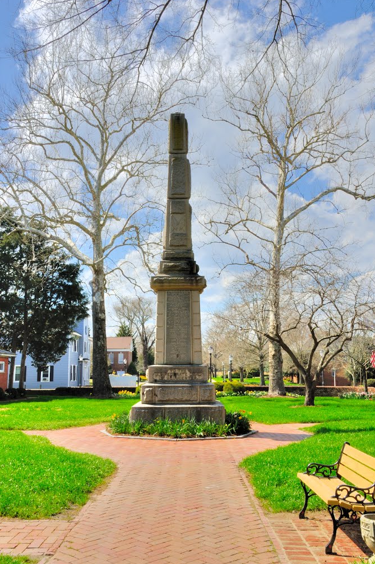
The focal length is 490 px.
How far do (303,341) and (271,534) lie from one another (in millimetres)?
48158

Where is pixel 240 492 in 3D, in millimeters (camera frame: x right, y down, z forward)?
(711, 2843, 6613)

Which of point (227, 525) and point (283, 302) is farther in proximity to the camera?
point (283, 302)

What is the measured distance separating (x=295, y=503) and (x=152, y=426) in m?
5.88

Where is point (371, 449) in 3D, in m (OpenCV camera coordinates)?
(3.15, 2.88, 8.40)

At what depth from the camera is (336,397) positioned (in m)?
27.9

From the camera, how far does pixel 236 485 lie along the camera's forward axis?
6.94m

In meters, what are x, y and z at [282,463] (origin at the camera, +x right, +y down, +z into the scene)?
(1.50, 2.87, 7.72)

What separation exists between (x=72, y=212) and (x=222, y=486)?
2336 cm

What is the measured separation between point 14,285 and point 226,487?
33.1m

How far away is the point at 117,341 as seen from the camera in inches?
3052

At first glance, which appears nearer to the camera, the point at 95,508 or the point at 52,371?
the point at 95,508

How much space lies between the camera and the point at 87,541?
15.6ft

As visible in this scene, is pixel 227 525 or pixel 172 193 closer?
pixel 227 525

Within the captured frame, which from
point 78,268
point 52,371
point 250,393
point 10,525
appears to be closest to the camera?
point 10,525

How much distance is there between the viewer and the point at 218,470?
25.7ft

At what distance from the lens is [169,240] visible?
1339 centimetres

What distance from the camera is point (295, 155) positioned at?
28970mm

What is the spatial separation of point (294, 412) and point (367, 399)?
1036 cm

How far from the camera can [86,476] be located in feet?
23.2

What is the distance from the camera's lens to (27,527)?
5.11 metres

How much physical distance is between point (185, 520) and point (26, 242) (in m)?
26.1

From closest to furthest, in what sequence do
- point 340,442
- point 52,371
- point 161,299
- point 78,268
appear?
point 340,442 → point 161,299 → point 78,268 → point 52,371
